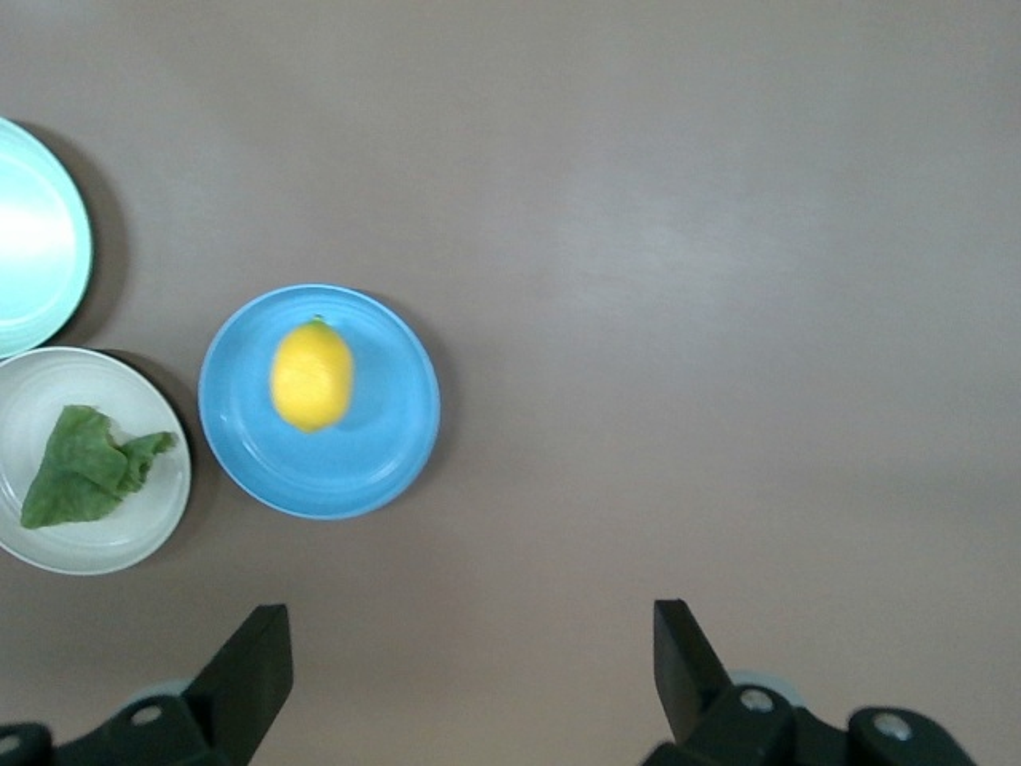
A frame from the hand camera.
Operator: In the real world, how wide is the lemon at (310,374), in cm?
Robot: About 6.1 cm across.
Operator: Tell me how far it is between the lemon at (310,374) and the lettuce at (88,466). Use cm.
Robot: About 23.3 cm apart.
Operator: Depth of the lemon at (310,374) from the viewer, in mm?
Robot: About 467 mm from the camera.
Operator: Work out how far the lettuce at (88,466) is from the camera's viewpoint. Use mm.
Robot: Roughly 525 mm.
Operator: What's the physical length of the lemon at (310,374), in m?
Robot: 0.087 m, roughly.
